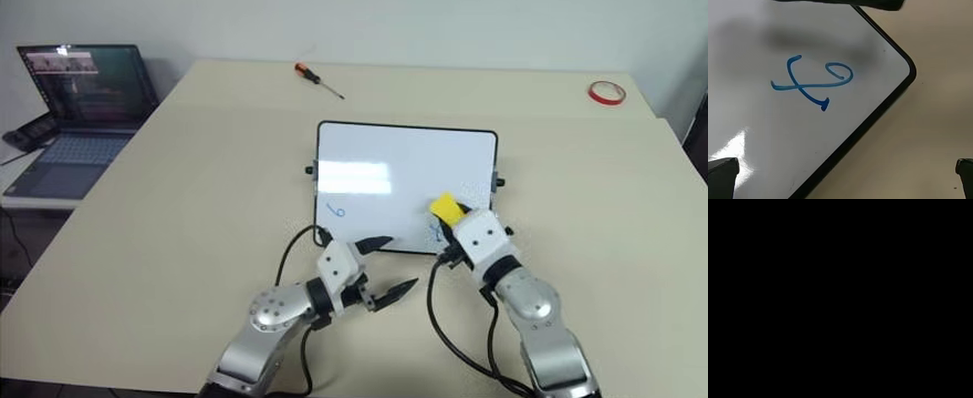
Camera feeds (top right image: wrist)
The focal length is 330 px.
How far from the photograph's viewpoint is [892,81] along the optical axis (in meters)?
0.188

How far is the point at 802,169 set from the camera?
13.9 cm

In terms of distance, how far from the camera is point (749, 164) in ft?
0.430

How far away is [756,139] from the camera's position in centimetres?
13.9

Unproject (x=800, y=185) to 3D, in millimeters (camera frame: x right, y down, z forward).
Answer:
(-16, 35, 132)

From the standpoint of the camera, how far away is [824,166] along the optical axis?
0.471 feet

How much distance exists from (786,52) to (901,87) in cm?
6.6

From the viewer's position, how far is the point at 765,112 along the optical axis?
0.147 metres

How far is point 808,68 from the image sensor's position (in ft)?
0.561

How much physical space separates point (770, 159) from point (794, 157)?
11 millimetres

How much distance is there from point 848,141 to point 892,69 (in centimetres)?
5.8

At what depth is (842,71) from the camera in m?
0.179

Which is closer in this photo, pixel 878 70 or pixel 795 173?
pixel 795 173

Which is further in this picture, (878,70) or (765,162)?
(878,70)

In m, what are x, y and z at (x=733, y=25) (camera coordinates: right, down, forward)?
(-0.053, -0.036, 0.166)

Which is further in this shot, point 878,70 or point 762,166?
point 878,70

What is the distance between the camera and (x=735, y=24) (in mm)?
167

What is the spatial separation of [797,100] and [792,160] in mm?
31

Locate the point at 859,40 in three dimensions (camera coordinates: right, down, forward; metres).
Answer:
(0.011, -0.033, 0.195)

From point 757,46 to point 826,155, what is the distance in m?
0.064

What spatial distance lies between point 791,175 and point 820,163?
15 mm
